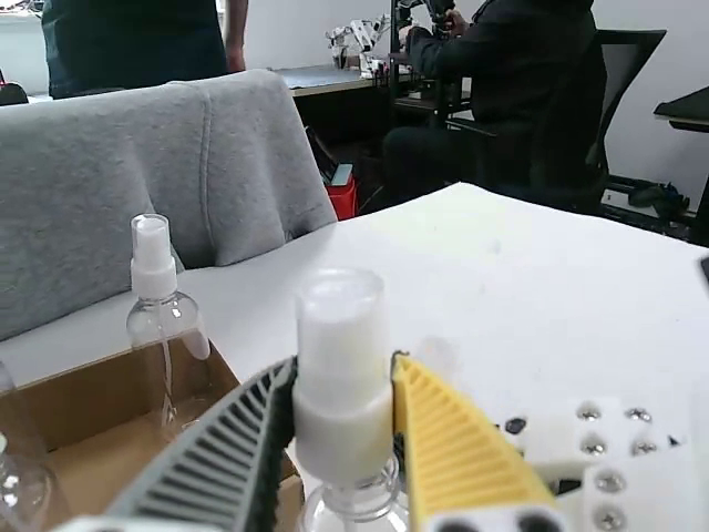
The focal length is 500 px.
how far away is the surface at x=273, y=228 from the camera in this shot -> Its depth is about 575 mm.
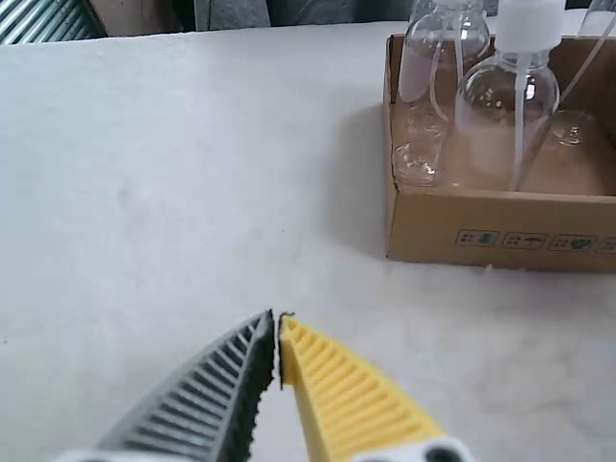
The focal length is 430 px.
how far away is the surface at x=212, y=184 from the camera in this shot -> Its depth is about 293 mm.
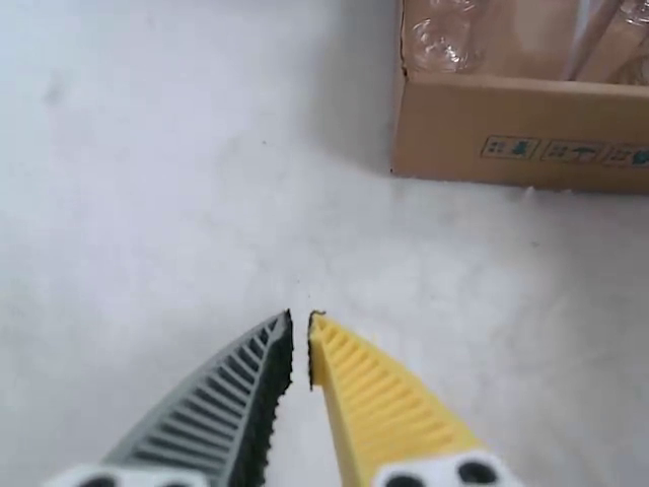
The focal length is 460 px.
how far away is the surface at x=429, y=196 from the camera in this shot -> Its depth is about 198 mm.
